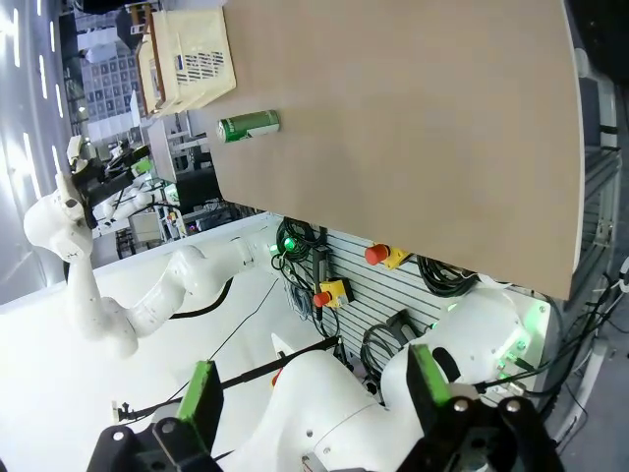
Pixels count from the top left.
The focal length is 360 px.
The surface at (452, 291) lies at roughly 24.6 in from the camera.
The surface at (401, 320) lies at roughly 31.4 in from the camera.
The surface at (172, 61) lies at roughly 29.9 in from the camera.
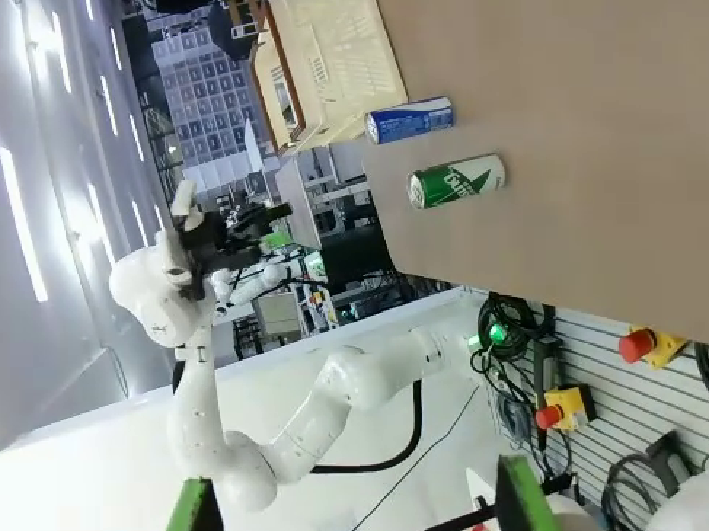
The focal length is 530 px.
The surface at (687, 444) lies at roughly 24.7 in from the camera.
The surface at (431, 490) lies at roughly 61.4 in from the camera.
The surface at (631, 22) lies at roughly 16.8 in from the camera.
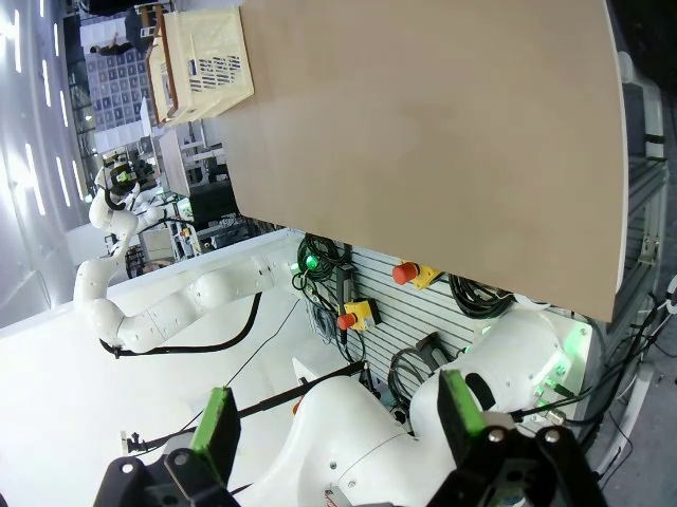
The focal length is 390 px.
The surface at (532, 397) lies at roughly 20.6 in from the camera.
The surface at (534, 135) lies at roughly 15.0 in from the camera.
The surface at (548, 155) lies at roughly 14.7 in from the camera.
